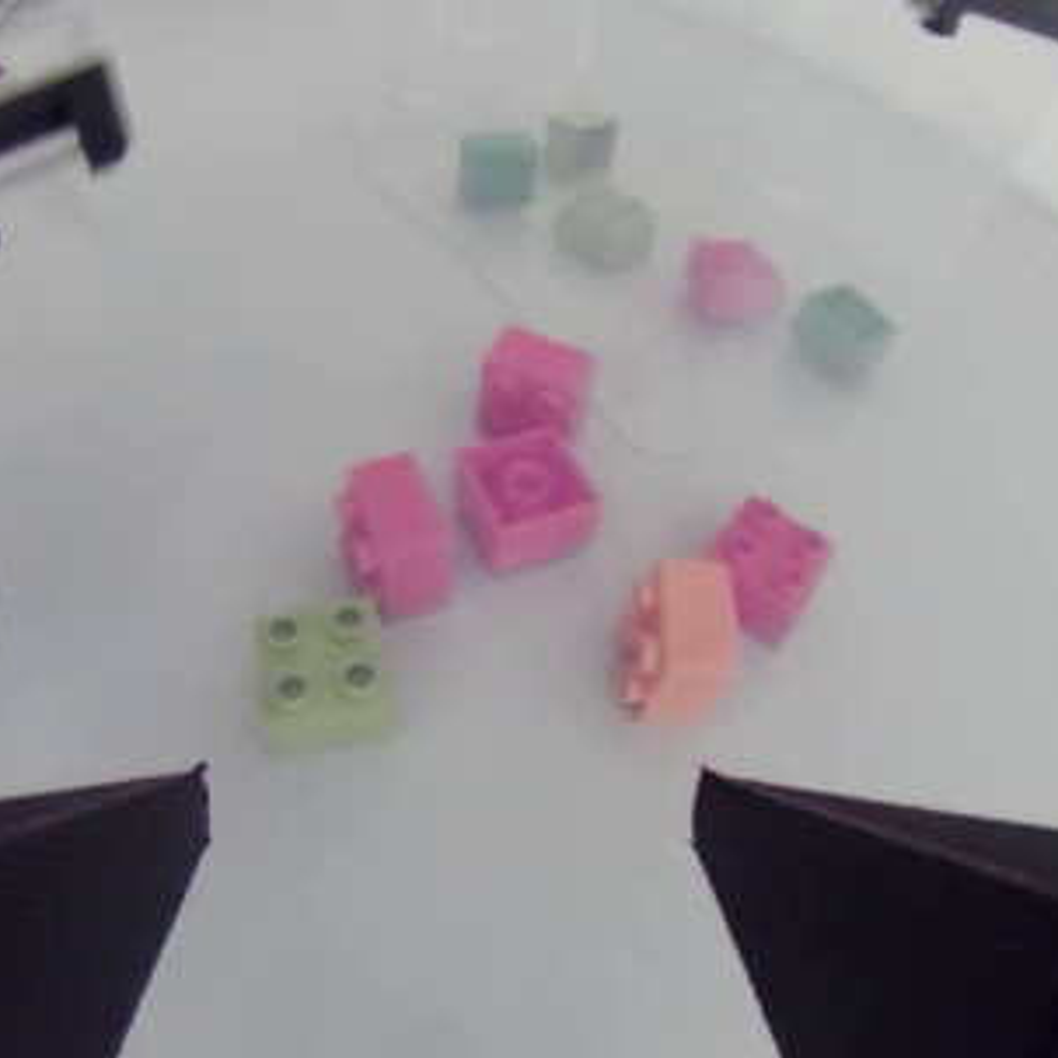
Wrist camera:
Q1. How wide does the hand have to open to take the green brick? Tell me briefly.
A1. About 2.9 cm across.

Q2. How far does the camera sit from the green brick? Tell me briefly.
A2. The camera is 18.6 cm from the green brick.

